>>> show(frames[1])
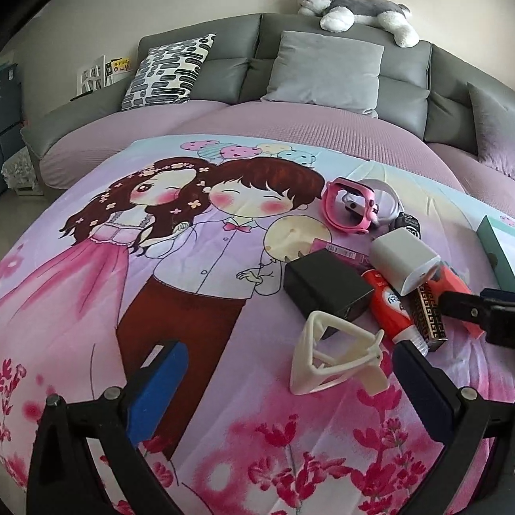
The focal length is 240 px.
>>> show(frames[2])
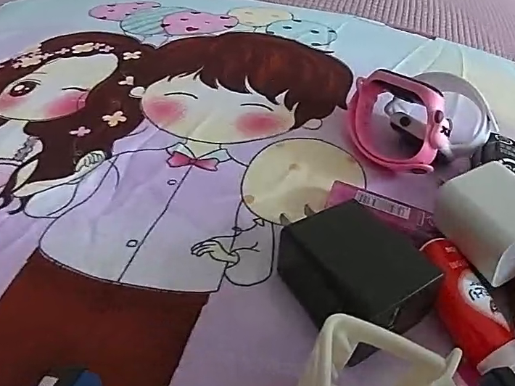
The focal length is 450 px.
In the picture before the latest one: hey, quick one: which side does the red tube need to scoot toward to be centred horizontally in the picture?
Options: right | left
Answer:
left
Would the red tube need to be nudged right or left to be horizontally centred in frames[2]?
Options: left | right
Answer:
left
